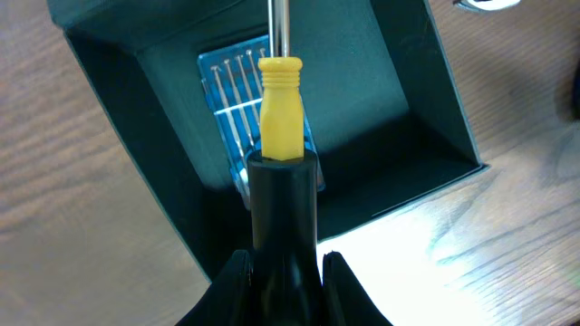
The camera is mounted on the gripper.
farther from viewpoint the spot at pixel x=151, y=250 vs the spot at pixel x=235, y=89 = The spot at pixel x=151, y=250
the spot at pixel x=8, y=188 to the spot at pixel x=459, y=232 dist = 16.2 inches
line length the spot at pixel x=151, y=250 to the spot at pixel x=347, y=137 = 8.1 inches
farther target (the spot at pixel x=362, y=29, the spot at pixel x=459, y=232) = The spot at pixel x=459, y=232
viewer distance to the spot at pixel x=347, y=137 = 10.1 inches
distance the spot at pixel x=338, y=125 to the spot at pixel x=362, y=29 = 3.2 inches
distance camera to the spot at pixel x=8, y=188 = 10.0 inches
